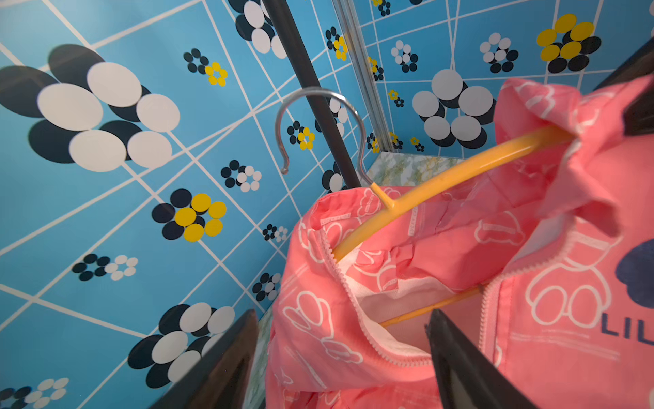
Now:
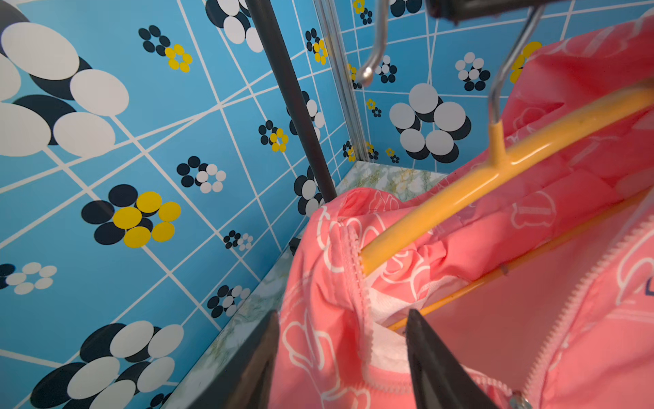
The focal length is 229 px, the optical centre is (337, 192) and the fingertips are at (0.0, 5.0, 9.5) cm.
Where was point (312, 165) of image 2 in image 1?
[337, 160]
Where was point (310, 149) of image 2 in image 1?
[334, 146]
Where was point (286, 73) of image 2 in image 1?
[307, 75]
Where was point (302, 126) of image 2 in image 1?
[325, 124]
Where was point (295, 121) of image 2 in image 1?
[318, 120]
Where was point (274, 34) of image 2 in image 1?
[294, 40]
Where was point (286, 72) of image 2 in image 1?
[307, 74]
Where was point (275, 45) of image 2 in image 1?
[296, 51]
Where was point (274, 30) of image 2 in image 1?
[295, 36]
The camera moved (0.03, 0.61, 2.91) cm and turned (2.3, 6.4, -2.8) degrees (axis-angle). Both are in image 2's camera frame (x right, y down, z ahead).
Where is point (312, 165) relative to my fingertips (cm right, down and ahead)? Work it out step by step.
Match in image 1: (337, 160)
Lens distortion: small
Corrected for the turn = (337, 160) rotated by (-2.3, -6.4, 2.8) degrees = (313, 169)
Shift in y = 169 − 165 = 4 px, too small to triangulate
Depth by eye ≈ 32.3 cm
Right of the camera ≈ -3.5 cm
Down from the camera ≈ -3.6 cm
Offset = (right, down, depth) − fingertips = (-3.5, -3.6, 32.3) − (0.0, 5.0, 9.5) = (-3.5, -8.6, 22.8) cm
If I closed now, would that point be between the fingertips? no
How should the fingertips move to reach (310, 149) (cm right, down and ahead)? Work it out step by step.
Match in image 1: (334, 146)
Lens distortion: small
Corrected for the turn = (334, 146) rotated by (-2.3, -6.4, 2.8) degrees = (310, 154)
Shift in y = 154 − 149 = 5 px, too small to triangulate
Depth by eye ≈ 30.8 cm
Right of the camera ≈ -3.6 cm
Down from the camera ≈ -5.4 cm
Offset = (right, down, depth) − fingertips = (-3.6, -5.4, 30.8) − (0.0, 5.0, 9.5) = (-3.6, -10.4, 21.3) cm
If I closed now, would that point be between the fingertips? no
